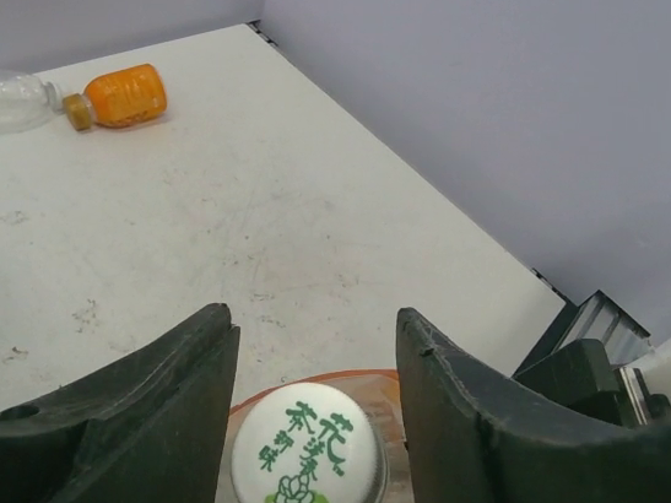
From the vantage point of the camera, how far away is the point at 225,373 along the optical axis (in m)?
0.132

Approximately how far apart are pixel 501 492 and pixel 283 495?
0.051 m

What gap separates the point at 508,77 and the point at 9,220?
2.086 ft

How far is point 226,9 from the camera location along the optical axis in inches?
34.59

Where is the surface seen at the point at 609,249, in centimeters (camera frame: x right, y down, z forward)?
(37.9, -0.3, 73.5)

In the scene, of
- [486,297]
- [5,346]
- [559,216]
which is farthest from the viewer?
[559,216]

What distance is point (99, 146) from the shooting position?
65.1 centimetres

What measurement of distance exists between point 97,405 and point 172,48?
83.9cm

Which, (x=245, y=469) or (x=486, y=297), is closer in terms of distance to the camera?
(x=245, y=469)

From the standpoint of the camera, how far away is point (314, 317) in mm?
603

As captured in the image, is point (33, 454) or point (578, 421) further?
point (578, 421)

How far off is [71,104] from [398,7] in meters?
0.472

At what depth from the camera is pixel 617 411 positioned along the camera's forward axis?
189mm

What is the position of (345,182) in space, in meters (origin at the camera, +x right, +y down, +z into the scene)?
(0.014, -0.098, 0.755)

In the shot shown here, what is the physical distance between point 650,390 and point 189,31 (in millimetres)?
847

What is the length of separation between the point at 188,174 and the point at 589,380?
22.52 inches

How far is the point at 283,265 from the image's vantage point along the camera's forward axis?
633 millimetres

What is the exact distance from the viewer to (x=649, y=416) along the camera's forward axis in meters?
0.191

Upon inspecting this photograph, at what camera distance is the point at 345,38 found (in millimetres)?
865

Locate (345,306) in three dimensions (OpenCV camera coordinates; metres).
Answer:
(0.011, 0.064, 0.627)

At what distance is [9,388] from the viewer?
1.499 feet

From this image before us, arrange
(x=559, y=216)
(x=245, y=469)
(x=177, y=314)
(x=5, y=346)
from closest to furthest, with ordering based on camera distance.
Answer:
(x=245, y=469), (x=5, y=346), (x=177, y=314), (x=559, y=216)

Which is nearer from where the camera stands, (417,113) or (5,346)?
(5,346)
